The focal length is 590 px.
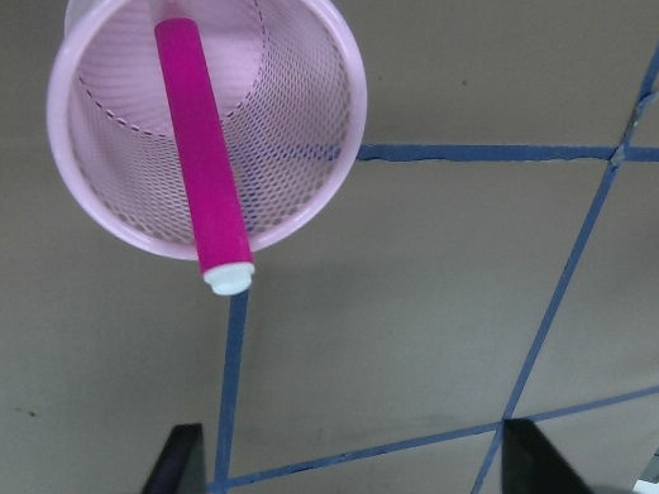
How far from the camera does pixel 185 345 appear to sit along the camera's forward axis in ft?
1.081

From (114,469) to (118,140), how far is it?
0.228m

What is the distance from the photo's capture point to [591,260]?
1.399 ft

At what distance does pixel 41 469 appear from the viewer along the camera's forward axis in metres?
0.338

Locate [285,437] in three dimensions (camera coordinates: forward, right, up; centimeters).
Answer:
(40.4, -3.0, -13.0)

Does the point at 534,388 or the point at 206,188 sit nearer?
the point at 206,188

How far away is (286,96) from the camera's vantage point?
22.2cm

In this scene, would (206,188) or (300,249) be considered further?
(300,249)

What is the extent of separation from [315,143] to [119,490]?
28.7cm

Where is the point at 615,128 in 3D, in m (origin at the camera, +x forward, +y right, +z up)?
(0.365, 0.175, 0.073)

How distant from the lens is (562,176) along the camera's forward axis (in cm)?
37.0

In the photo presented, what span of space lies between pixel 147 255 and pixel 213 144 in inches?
4.93

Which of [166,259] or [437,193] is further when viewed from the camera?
[437,193]

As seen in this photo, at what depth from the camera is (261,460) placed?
0.408 meters

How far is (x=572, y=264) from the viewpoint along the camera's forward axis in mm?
420

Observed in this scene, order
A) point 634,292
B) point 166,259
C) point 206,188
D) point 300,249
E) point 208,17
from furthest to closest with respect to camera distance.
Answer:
point 634,292
point 300,249
point 166,259
point 208,17
point 206,188

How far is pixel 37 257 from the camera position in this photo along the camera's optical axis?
268 millimetres

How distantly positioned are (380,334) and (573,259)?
14.9 centimetres

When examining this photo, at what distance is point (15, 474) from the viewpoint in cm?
33.3

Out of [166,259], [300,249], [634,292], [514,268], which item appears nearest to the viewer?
[166,259]

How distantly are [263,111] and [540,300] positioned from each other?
0.279m

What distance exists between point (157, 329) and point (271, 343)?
0.070 m

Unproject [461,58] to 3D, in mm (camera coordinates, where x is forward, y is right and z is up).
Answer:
(297, 66, 95)
